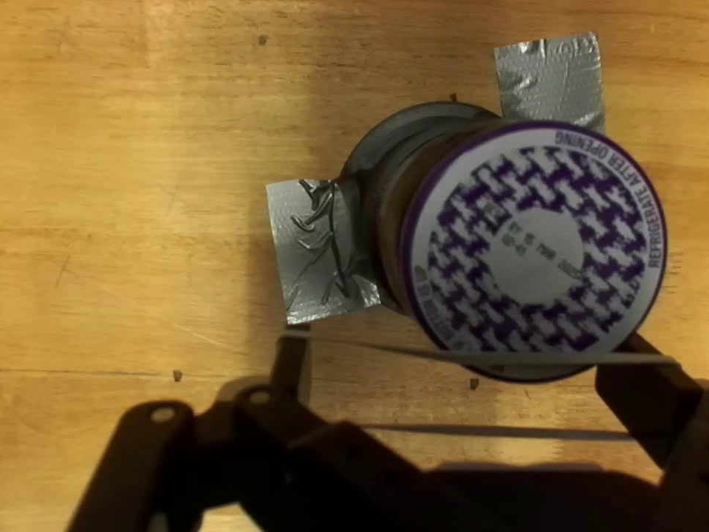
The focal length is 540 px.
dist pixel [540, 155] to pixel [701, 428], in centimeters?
6.6 cm
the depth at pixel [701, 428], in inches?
3.9 in
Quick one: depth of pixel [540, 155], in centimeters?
12.8 cm
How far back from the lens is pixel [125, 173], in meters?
0.257 m
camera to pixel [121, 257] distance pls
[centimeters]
26.4 cm
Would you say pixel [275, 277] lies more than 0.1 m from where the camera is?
Yep
